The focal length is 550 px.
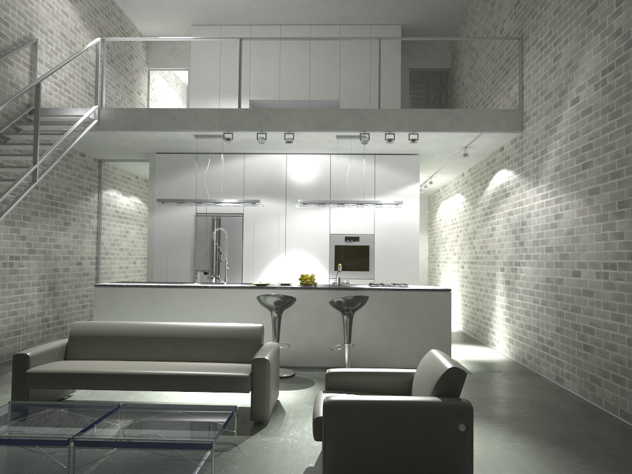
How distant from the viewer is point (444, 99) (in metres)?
11.6

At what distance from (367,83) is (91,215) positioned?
5.73 metres

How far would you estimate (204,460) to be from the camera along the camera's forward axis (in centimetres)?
357

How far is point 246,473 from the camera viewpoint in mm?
3362

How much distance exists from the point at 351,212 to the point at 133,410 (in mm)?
5391

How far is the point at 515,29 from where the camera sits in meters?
7.45

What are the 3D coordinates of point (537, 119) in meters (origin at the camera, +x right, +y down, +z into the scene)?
(2.66, -1.42, 6.59)

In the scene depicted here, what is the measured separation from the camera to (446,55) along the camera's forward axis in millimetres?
11610

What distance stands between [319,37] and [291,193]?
8.04 ft

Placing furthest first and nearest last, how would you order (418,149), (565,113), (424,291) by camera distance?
(418,149) > (424,291) > (565,113)

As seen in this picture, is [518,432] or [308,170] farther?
[308,170]

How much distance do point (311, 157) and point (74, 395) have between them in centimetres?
497

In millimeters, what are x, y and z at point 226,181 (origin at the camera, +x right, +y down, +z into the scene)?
(-1428, -888, 8706)

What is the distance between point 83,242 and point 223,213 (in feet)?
7.65

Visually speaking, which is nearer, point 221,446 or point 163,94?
point 221,446

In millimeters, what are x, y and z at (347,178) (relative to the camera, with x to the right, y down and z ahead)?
(502, -930, 8639)

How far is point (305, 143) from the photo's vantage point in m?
7.95

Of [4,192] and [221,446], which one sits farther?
[4,192]

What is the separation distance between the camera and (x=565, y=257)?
18.9 feet

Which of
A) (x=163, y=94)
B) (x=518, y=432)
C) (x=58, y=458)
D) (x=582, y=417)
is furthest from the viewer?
(x=163, y=94)

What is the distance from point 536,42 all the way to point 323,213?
3.80 metres

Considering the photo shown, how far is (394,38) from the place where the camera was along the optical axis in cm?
720

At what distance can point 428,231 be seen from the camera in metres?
14.2
